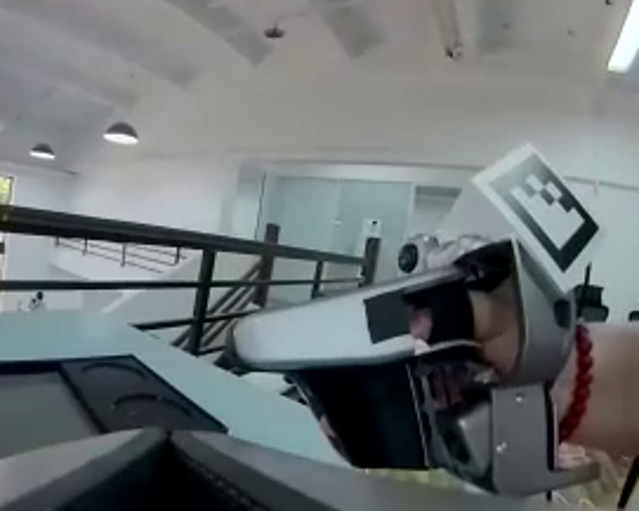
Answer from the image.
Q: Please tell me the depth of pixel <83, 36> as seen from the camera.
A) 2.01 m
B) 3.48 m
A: B) 3.48 m
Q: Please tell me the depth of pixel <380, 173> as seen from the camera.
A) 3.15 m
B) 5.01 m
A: B) 5.01 m
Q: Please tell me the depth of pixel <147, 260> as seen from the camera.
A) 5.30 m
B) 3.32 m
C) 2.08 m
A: A) 5.30 m
